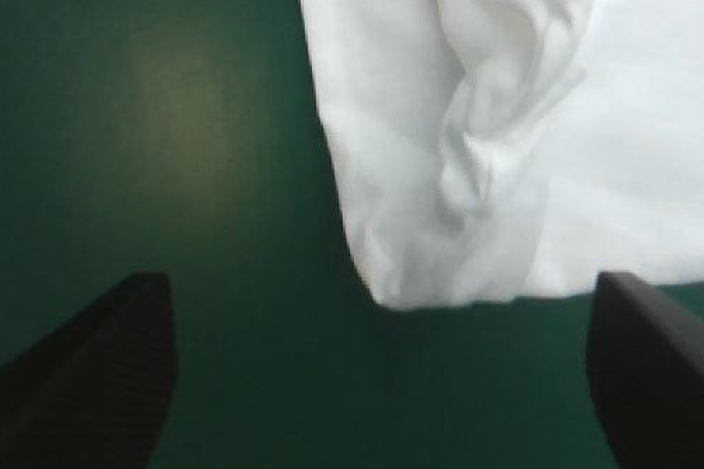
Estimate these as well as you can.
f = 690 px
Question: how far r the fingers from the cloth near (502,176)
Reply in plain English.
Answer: The gap from the gripper tips to the cloth near (502,176) is around 45 mm.

